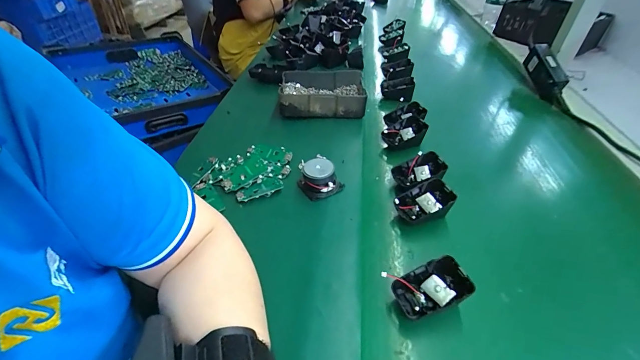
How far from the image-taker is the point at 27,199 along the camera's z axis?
0.550 ft

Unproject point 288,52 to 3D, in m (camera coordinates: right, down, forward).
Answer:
(-0.076, -0.311, 0.753)

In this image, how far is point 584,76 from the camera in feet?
2.439

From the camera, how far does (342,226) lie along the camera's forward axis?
15.44 inches

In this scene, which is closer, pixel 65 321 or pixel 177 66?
pixel 65 321

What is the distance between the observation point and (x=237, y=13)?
46.31 inches

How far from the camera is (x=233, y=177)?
43.9cm

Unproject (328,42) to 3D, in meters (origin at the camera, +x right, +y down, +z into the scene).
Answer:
(0.022, -0.352, 0.792)

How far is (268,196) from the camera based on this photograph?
430 mm

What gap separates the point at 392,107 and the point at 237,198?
38.4 centimetres

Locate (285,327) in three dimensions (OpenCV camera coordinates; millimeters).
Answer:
(-33, 140, 294)

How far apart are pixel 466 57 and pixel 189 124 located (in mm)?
987

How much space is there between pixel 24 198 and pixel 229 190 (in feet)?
0.884

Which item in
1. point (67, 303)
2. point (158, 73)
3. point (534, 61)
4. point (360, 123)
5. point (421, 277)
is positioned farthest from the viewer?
point (158, 73)

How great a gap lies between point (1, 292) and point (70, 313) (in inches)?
1.56

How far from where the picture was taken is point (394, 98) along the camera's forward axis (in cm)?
63.6

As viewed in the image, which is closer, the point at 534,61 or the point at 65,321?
the point at 65,321

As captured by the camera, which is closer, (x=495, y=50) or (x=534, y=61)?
(x=534, y=61)

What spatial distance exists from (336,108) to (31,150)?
0.465 meters

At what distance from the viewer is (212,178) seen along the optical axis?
451mm

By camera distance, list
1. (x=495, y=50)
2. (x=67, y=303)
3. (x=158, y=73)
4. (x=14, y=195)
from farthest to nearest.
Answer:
(x=158, y=73) > (x=495, y=50) > (x=67, y=303) > (x=14, y=195)

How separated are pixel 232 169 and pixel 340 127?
22.3 centimetres

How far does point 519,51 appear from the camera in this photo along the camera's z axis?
0.862m
